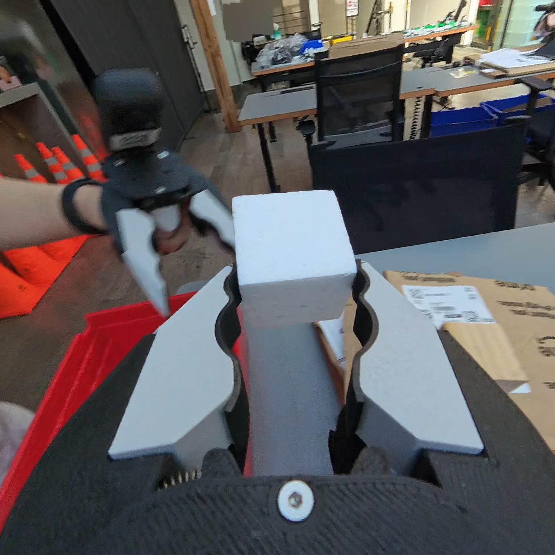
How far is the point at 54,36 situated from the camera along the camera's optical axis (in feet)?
8.302

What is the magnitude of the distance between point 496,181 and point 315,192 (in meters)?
0.683

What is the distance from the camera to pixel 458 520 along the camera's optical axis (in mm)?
44

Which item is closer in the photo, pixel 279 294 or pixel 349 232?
pixel 279 294

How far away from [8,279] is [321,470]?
253.3cm

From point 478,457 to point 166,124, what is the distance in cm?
467.3

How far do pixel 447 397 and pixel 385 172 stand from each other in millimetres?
676

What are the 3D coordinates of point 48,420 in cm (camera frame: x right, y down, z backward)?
(-24.0, 15.3, -33.9)

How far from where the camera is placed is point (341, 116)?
1723 mm

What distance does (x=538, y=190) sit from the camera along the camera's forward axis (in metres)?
2.083

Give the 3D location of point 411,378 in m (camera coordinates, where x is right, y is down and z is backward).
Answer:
(0.034, 0.026, -0.073)

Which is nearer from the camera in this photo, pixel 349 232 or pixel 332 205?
pixel 332 205

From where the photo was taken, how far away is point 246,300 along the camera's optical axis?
0.129 metres

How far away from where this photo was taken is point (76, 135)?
2716 mm

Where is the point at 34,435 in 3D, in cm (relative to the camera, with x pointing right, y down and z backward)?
(-24.1, 15.9, -32.1)

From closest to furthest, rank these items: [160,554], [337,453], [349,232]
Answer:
1. [160,554]
2. [337,453]
3. [349,232]

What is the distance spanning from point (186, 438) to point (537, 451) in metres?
0.072

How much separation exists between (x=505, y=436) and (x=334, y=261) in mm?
80

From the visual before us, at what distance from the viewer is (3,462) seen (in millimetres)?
330

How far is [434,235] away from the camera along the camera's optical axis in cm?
69.7

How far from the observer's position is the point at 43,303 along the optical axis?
7.262 ft

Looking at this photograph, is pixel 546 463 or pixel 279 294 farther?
pixel 279 294

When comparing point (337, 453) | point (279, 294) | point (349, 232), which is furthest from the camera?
point (349, 232)
